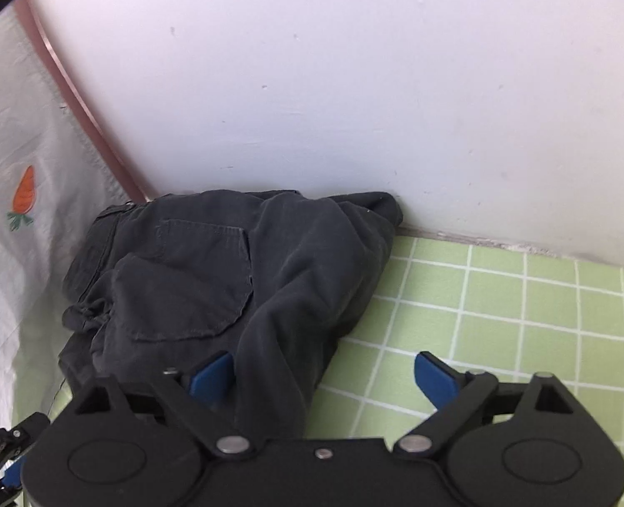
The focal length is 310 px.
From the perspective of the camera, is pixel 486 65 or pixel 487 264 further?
pixel 487 264

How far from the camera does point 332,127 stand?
0.24 m

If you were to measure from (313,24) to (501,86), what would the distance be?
134 millimetres

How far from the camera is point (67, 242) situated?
1.067ft

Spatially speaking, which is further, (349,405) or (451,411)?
(349,405)

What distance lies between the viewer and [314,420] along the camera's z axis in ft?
0.59

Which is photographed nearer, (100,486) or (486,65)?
(100,486)

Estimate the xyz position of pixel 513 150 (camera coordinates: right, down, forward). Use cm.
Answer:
(14.3, -7.8, 18.1)

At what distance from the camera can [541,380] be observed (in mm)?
68

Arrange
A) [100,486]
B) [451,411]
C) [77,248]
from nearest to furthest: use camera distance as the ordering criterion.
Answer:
[100,486] < [451,411] < [77,248]

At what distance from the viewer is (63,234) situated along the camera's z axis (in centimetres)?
31.8

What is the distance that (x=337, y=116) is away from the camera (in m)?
0.23

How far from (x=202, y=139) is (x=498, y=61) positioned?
0.29 meters

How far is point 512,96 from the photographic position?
0.502 ft

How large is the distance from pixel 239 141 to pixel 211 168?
0.218 ft

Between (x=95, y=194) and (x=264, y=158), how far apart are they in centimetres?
26.5

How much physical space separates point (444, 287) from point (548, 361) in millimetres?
95

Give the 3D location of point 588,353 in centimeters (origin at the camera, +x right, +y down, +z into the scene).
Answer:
(18.7, 6.3, 13.9)

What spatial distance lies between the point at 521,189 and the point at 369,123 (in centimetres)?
13.0

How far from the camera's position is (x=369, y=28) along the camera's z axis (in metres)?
0.17

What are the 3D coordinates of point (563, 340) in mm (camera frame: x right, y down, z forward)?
(170, 55, 153)

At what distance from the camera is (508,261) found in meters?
0.21

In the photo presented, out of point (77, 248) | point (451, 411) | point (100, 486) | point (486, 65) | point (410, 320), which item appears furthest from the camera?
point (77, 248)
